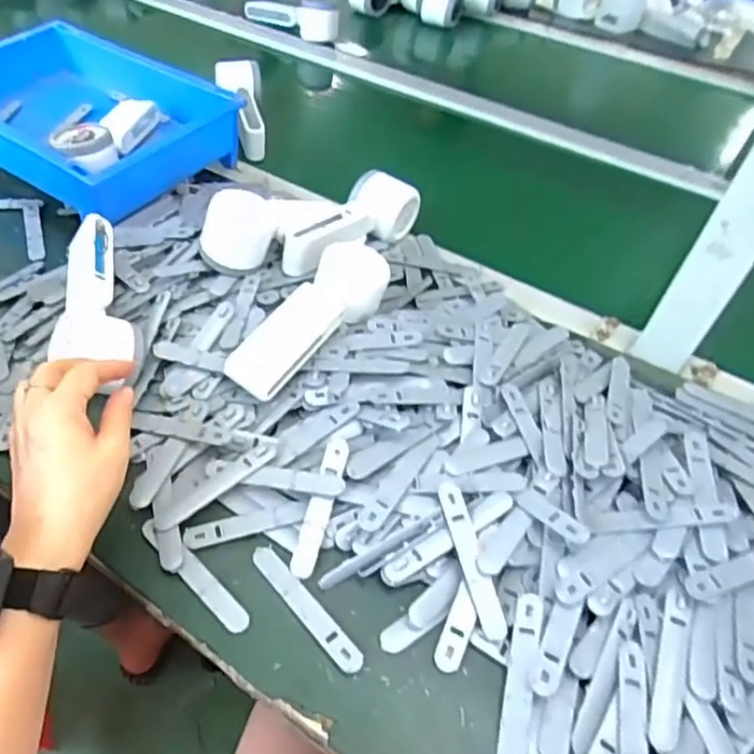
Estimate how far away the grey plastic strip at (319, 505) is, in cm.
42.8
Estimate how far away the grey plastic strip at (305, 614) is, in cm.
39.3
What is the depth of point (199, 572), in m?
0.40
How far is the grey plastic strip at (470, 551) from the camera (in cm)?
39.5
